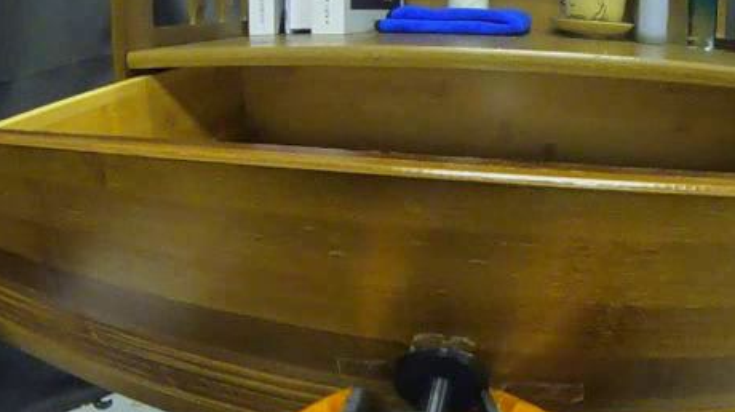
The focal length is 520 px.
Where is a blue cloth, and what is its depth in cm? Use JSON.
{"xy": [492, 23], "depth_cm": 46.8}
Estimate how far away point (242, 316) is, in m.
0.151
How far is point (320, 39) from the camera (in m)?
0.390
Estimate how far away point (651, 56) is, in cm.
29.8
